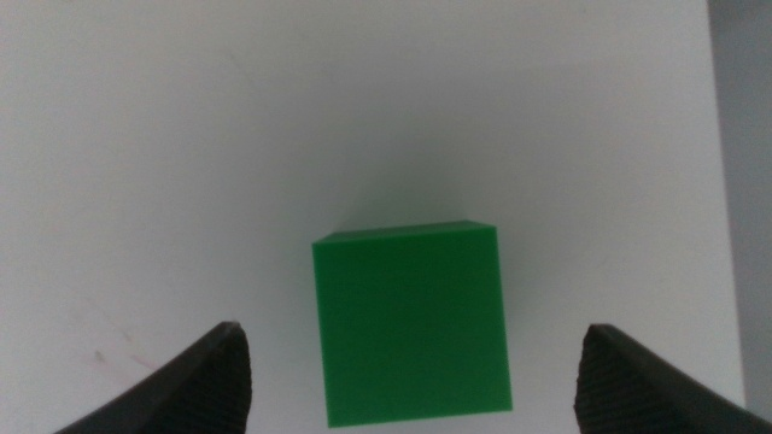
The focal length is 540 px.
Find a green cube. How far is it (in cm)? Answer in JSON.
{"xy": [416, 367], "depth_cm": 14.7}
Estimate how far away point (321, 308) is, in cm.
14.7
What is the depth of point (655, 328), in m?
0.200
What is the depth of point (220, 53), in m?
0.192
